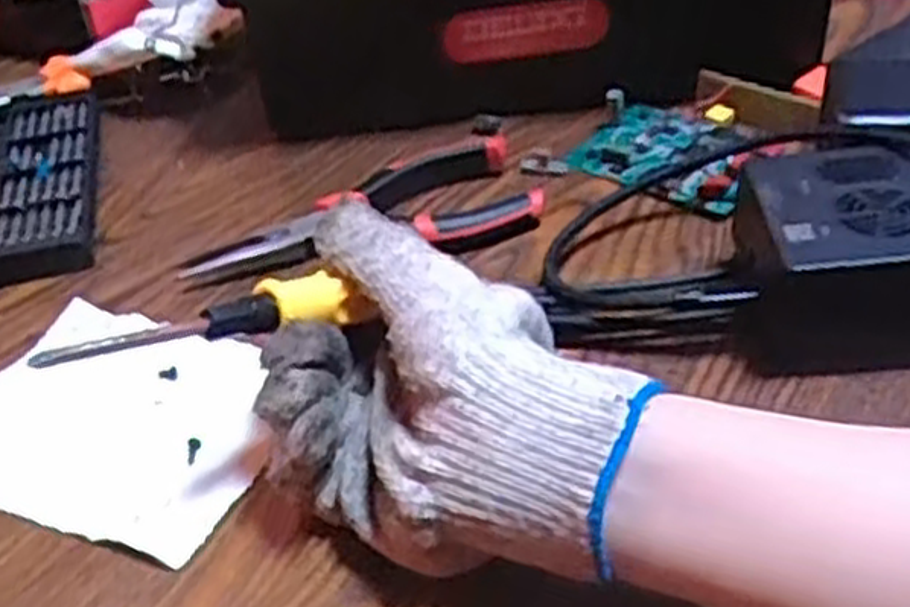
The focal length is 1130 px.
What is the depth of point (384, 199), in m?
0.493
